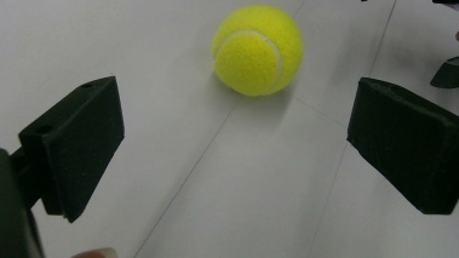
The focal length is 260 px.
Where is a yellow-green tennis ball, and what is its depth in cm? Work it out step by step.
Location: (257, 45)
Edges: (212, 50), (303, 50)
Span in the image = 303 - 212 = 91 px
Actual span: about 6.3 cm
Depth = focal length * actual span / span in the image = 260 * 6.3 / 91 = 18.0 cm
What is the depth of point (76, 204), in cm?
7.1
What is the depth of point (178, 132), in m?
0.192
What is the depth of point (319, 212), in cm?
18.1
